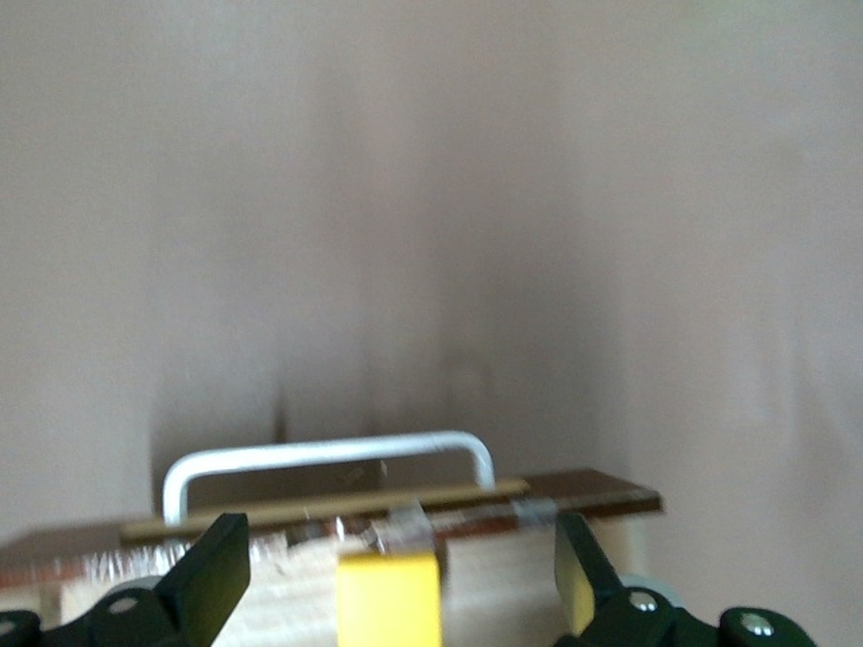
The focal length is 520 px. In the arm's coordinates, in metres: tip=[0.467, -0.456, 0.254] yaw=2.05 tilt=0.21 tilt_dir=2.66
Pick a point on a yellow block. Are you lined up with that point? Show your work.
Yellow block: pixel (387, 593)
Where the gripper would land: (369, 417)
Offset right in the image ≈ 0.000 m
Offset up in the image ≈ -0.064 m
Image right, in the arm's axes = (cos(yaw), sin(yaw)) = (cos(2.05), sin(2.05)) = (-0.461, 0.887)
Image up, in the arm's axes = (-sin(yaw), cos(yaw)) = (-0.887, -0.461)
Move = offset right × image right + offset up × image up = 0.000 × (-0.461, 0.887) + (-0.064) × (-0.887, -0.461) = (0.057, 0.030) m
Goal = tip + move = (0.467, -0.456) + (0.057, 0.030) = (0.524, -0.426) m
Distance to move = √(0.057² + 0.030²) = 0.064 m
Lined up (within 0.02 m)? 0.064 ≥ 0.02, so no
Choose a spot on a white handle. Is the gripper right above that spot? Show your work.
White handle: pixel (294, 454)
Where the gripper would land: (369, 417)
Offset right in the image ≈ -0.051 m
Offset up in the image ≈ -0.009 m
Image right, in the arm's axes = (cos(yaw), sin(yaw)) = (cos(2.05), sin(2.05)) = (-0.461, 0.887)
Image up, in the arm's axes = (-sin(yaw), cos(yaw)) = (-0.887, -0.461)
Move = offset right × image right + offset up × image up = -0.051 × (-0.461, 0.887) + (-0.009) × (-0.887, -0.461) = (0.031, -0.041) m
Goal = tip + move = (0.467, -0.456) + (0.031, -0.041) = (0.498, -0.497) m
Distance to move = √(0.031² + (-0.041)²) = 0.051 m
Lined up (within 0.02 m)? 0.051 ≥ 0.02, so no
